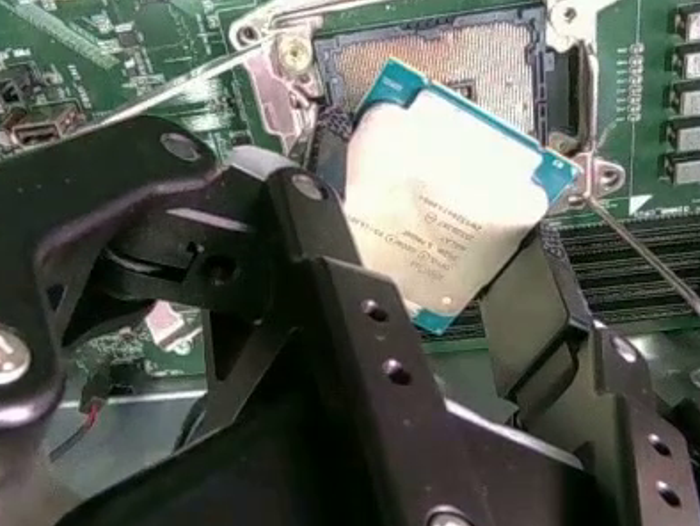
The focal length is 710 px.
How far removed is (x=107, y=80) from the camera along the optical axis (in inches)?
7.77

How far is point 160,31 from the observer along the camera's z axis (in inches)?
7.41

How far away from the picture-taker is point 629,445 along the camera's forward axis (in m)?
0.092

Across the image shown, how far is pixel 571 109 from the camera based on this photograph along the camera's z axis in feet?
0.630

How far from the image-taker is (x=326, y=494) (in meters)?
0.070

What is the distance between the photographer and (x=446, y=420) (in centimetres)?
7.8

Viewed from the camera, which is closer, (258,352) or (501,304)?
(258,352)

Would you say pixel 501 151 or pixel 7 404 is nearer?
pixel 7 404

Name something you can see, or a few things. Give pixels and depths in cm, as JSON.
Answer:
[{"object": "cpu", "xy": [436, 208], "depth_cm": 14.7}, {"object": "thin locking lever", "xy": [692, 299], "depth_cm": 21.3}]

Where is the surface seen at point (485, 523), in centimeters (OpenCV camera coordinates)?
(1.3, 2.5, 6.7)

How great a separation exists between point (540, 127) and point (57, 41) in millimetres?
134

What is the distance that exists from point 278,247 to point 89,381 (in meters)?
0.173

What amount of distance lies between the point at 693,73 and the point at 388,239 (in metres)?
0.094

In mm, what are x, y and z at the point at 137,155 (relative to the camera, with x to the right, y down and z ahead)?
(-30, -15, 101)

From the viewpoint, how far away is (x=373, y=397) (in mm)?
75

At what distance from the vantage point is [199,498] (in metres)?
0.063

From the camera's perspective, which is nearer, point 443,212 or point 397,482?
point 397,482
